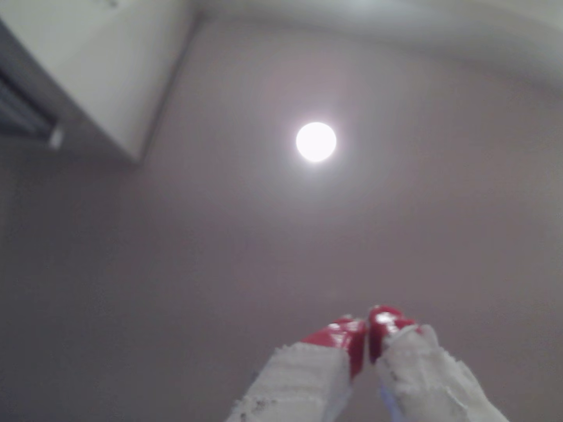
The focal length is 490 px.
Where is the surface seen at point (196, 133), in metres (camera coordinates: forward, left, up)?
(0.440, 0.080, 0.072)

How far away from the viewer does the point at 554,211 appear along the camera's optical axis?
409mm

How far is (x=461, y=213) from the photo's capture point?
0.413m

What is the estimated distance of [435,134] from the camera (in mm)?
429

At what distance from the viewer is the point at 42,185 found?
0.444 meters

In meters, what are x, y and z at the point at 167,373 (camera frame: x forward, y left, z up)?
(0.400, 0.105, -0.145)

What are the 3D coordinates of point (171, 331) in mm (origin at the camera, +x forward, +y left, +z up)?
(406, 99, -106)

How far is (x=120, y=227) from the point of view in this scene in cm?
42.8

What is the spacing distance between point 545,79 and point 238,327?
405mm

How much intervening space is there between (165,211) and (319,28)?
0.771 feet

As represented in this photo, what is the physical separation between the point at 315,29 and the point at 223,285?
264 millimetres

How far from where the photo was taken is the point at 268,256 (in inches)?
16.30

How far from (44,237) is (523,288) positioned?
1.541 feet

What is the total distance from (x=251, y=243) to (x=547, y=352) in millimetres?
298

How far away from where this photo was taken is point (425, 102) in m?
0.436

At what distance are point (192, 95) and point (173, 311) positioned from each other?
0.204 meters

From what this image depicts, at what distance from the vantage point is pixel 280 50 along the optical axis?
45.3cm

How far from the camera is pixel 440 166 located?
1.387ft
